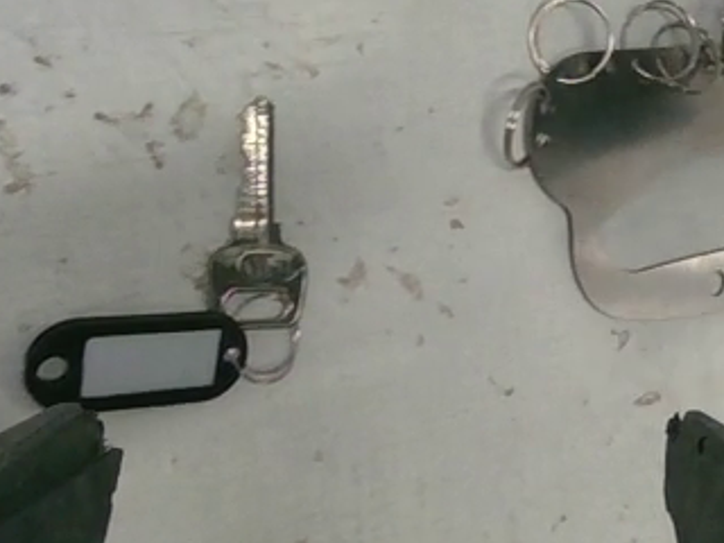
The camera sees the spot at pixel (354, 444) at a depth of 0.245 metres.
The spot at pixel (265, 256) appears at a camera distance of 0.228 metres.
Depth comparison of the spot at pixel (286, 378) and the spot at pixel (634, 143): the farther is the spot at pixel (634, 143).
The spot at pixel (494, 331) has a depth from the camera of 0.265 metres.
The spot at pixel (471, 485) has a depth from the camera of 0.266 metres.
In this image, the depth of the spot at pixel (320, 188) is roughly 0.235 metres.
